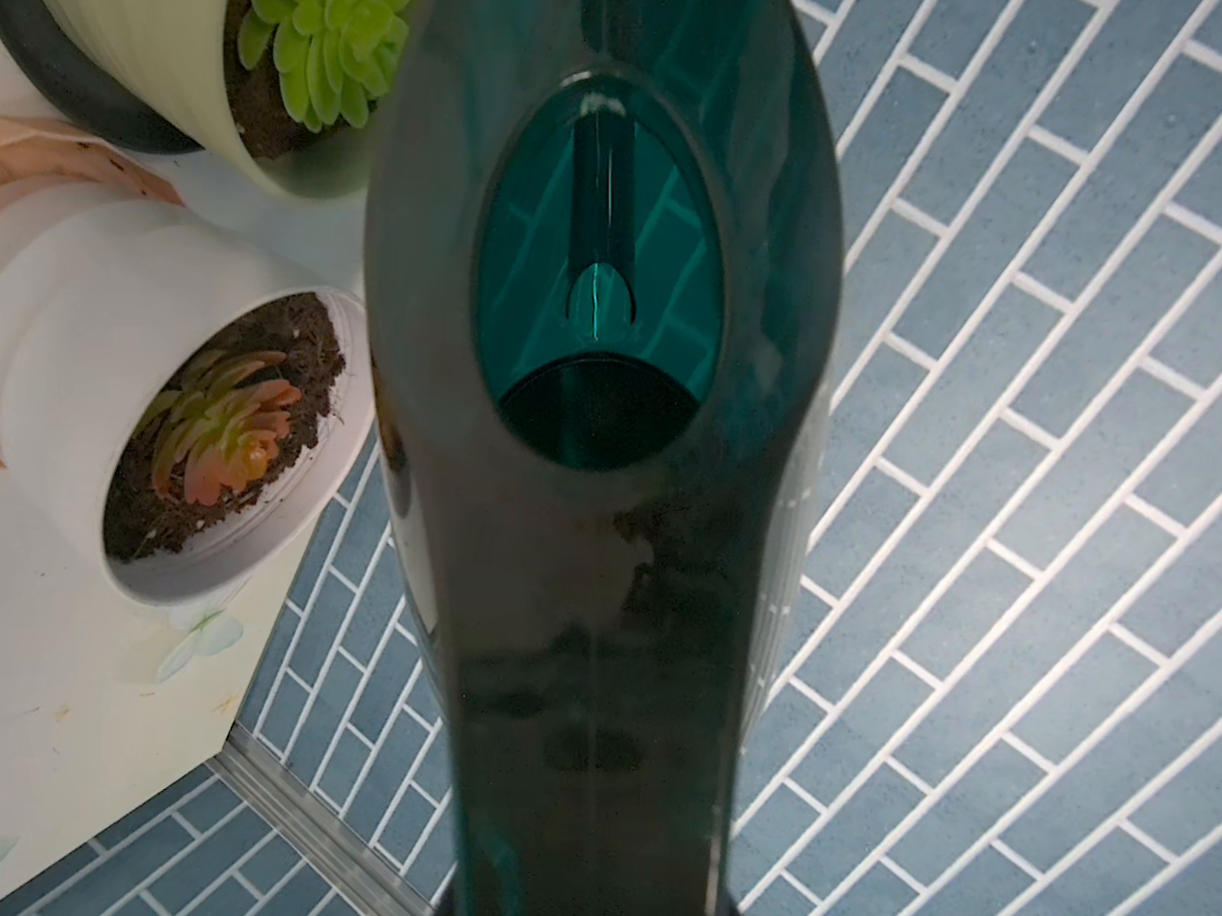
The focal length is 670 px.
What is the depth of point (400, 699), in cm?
63.2
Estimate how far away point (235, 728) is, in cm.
72.2
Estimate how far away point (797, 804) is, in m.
0.523
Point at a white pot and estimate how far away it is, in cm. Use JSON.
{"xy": [80, 285], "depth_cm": 21.0}
